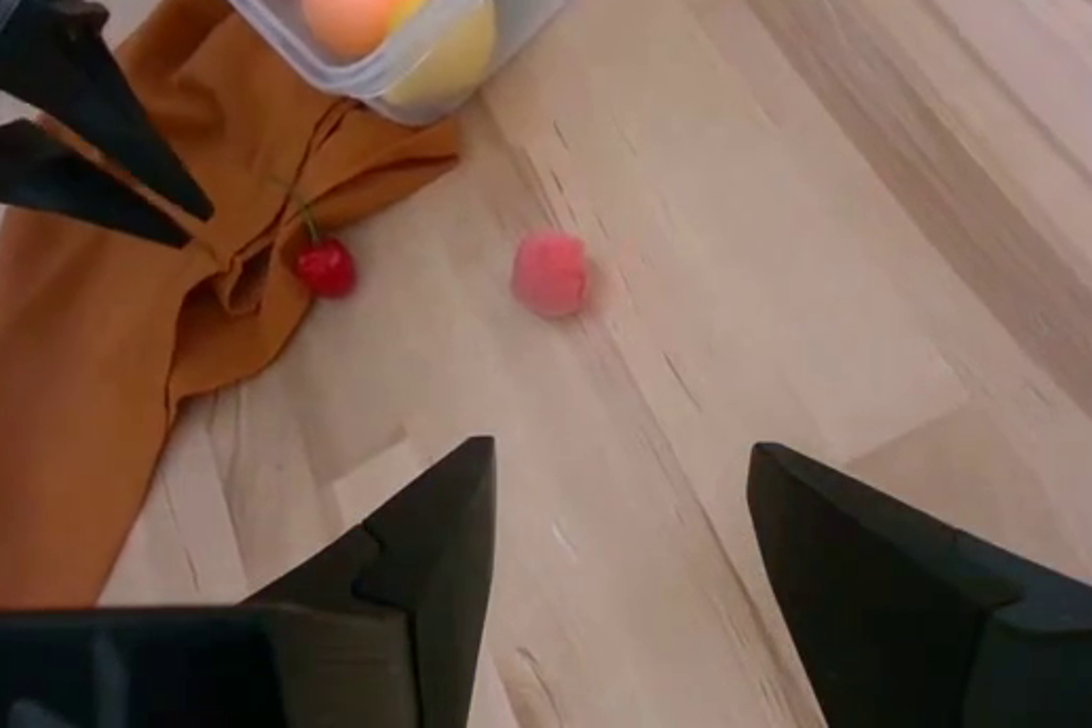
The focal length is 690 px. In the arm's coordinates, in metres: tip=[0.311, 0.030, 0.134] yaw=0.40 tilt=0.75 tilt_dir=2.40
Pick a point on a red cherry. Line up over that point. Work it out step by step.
Red cherry: pixel (326, 266)
Where the gripper would land: (727, 526)
Error right in the picture ≈ -0.152 m
Error up in the picture ≈ 0.108 m
Picture right, in the arm's axes = (cos(yaw), sin(yaw)) = (cos(0.40), sin(0.40)) = (0.921, 0.389)
Picture up, in the arm's axes = (-sin(yaw), cos(yaw)) = (-0.389, 0.921)
Move = error right × picture right + error up × picture up = -0.152 × (0.921, 0.389) + 0.108 × (-0.389, 0.921) = (-0.182, 0.040) m
Target = tip + move = (0.311, 0.030) + (-0.182, 0.040) = (0.129, 0.070) m
Length of the move = √((-0.182)² + 0.040²) = 0.186 m
Lined up already (within 0.02 m)? 0.186 ≥ 0.02, so no
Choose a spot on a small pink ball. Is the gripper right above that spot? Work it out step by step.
Small pink ball: pixel (550, 254)
Where the gripper would land: (727, 526)
Error right in the picture ≈ -0.052 m
Error up in the picture ≈ 0.096 m
Picture right, in the arm's axes = (cos(yaw), sin(yaw)) = (cos(0.40), sin(0.40)) = (0.921, 0.389)
Picture up, in the arm's axes = (-sin(yaw), cos(yaw)) = (-0.389, 0.921)
Move = error right × picture right + error up × picture up = -0.052 × (0.921, 0.389) + 0.096 × (-0.389, 0.921) = (-0.085, 0.068) m
Target = tip + move = (0.311, 0.030) + (-0.085, 0.068) = (0.226, 0.098) m
Length of the move = √((-0.085)² + 0.068²) = 0.109 m
Lined up (within 0.02 m)? 0.109 ≥ 0.02, so no
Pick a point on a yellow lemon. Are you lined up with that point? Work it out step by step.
Yellow lemon: pixel (448, 74)
Where the gripper would land: (727, 526)
Error right in the picture ≈ -0.093 m
Error up in the picture ≈ 0.179 m
Picture right, in the arm's axes = (cos(yaw), sin(yaw)) = (cos(0.40), sin(0.40)) = (0.921, 0.389)
Picture up, in the arm's axes = (-sin(yaw), cos(yaw)) = (-0.389, 0.921)
Move = error right × picture right + error up × picture up = -0.093 × (0.921, 0.389) + 0.179 × (-0.389, 0.921) = (-0.155, 0.129) m
Target = tip + move = (0.311, 0.030) + (-0.155, 0.129) = (0.156, 0.159) m
Length of the move = √((-0.155)² + 0.129²) = 0.202 m
Lined up (within 0.02 m)? 0.202 ≥ 0.02, so no
